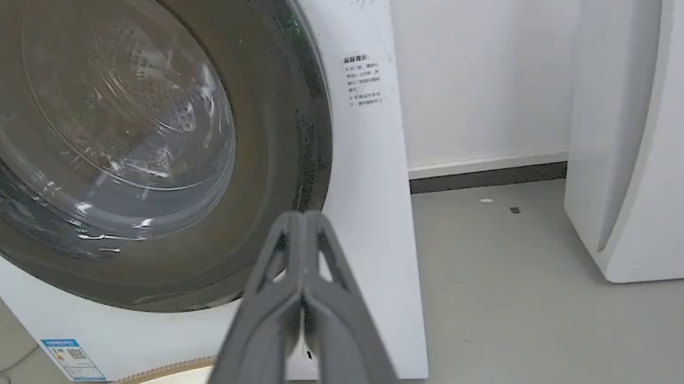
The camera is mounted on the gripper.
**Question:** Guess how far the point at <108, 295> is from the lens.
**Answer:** The depth is 52.0 centimeters.

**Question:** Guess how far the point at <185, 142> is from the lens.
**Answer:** The depth is 49.4 centimeters.

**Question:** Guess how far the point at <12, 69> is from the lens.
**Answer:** The depth is 44.6 centimeters.

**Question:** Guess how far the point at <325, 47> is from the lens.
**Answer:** The depth is 38.1 centimeters.

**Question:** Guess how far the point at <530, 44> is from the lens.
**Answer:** The depth is 85.9 centimeters.

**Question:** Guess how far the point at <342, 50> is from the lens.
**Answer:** The depth is 38.1 centimeters.

